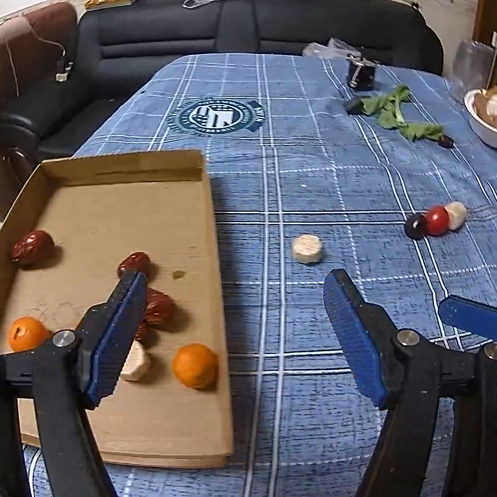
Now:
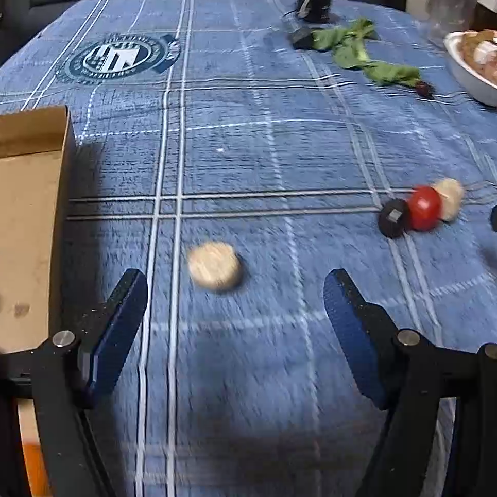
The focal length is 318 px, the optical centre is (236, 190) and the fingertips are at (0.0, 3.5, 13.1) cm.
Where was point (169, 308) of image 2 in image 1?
[279, 272]
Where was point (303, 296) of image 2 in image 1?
[359, 269]
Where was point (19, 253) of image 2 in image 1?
[173, 242]
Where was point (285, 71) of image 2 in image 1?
[343, 132]
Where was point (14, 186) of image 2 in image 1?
[160, 201]
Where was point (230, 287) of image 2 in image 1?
[316, 261]
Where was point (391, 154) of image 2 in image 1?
[416, 188]
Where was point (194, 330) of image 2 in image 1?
[295, 285]
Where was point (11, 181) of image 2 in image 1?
[157, 197]
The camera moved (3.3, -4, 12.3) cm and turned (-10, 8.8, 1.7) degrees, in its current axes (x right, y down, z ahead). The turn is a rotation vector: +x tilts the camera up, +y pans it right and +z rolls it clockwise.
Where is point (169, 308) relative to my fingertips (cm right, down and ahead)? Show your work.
Match in image 1: (279, 272)
Lens distortion: small
Corrected for the turn = (279, 272) rotated by (10, -8.8, -1.7) degrees = (231, 214)
Shift in y = 214 − 308 = -94 px
Pixels from centre = 214 − 190 = 24 px
Depth = (focal length × move down − pixels from centre × move ahead) ÷ shift = (318 × (-4) − 24 × 12.3) ÷ (-94) = (-1272 − 295.2) ÷ (-94) = -1567.2 ÷ (-94) = 16.7 cm
Right of the camera ≈ -3.7 cm
Down from the camera ≈ 6.6 cm
From the fingertips = (right, down, depth) − fingertips = (-3.7, 6.6, 16.7) − (0.0, 3.5, 13.1) = (-3.7, 3.1, 3.6) cm
Between the fingers? no
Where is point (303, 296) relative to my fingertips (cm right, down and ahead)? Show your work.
Match in image 1: (359, 269)
Lens distortion: large, but it has little effect on this depth
Corrected for the turn = (359, 269) rotated by (10, -8.8, -1.7) degrees = (304, 207)
Shift in y = 207 − 296 = -89 px
Pixels from centre = 207 − 190 = 17 px
Depth = (focal length × move down − pixels from centre × move ahead) ÷ shift = (318 × (-4) − 17 × 12.3) ÷ (-89) = (-1272 − 209.1) ÷ (-89) = -1481.1 ÷ (-89) = 16.6 cm
Right of the camera ≈ 3.7 cm
Down from the camera ≈ 5.9 cm
From the fingertips = (right, down, depth) − fingertips = (3.7, 5.9, 16.6) − (0.0, 3.5, 13.1) = (3.7, 2.4, 3.5) cm
Between the fingers? no
